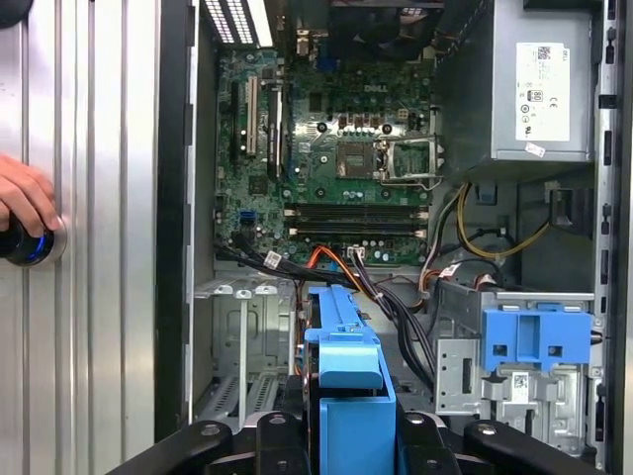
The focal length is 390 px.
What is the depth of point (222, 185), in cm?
44.7
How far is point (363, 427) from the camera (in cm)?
10.9
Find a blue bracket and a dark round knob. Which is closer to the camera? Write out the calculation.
Blue bracket: pixel (544, 336), depth ≈ 29.6 cm
Dark round knob: pixel (23, 249), depth ≈ 42.7 cm
Depths: 29.6 < 42.7
Closer to the camera: blue bracket
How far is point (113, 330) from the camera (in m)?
0.470
